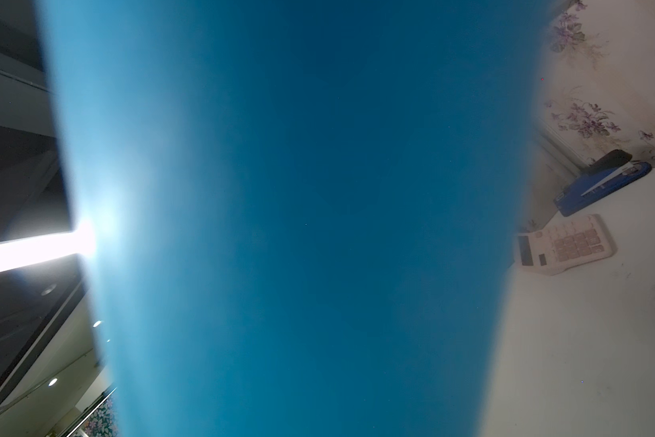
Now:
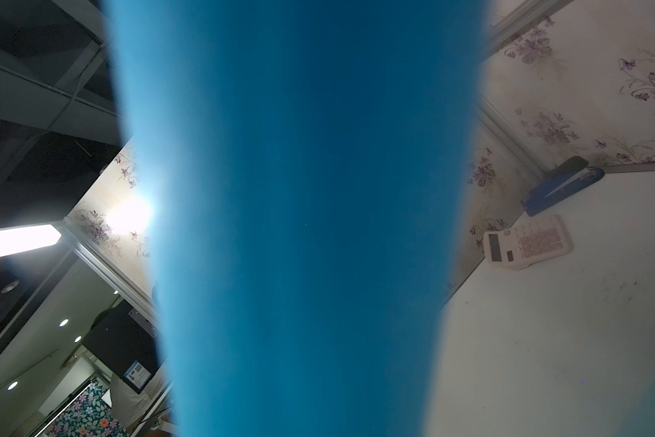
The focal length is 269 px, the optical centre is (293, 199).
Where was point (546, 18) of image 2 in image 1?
[577, 2]
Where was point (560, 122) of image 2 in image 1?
[597, 113]
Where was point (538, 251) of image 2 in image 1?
[575, 254]
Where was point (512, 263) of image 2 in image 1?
[546, 268]
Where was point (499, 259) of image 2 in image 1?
[530, 263]
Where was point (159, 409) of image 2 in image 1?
hidden
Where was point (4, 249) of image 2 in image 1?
[37, 257]
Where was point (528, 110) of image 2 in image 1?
[559, 102]
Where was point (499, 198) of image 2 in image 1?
[529, 197]
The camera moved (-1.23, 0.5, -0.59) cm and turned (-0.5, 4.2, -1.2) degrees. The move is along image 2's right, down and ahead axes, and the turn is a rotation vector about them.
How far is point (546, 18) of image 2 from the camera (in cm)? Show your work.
Match in image 1: (577, 2)
Lens distortion: small, but non-square pixels can throw off triangulation
Estimated depth ≈ 50.7 cm
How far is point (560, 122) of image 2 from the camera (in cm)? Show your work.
Match in image 1: (597, 113)
Lens distortion: small
With the camera's turn undone = (597, 113) rotated by (0.5, -4.2, 1.2) degrees = (558, 123)
Shift in x = 558 − 560 = -2 px, too small to triangulate
Estimated depth ≈ 63.2 cm
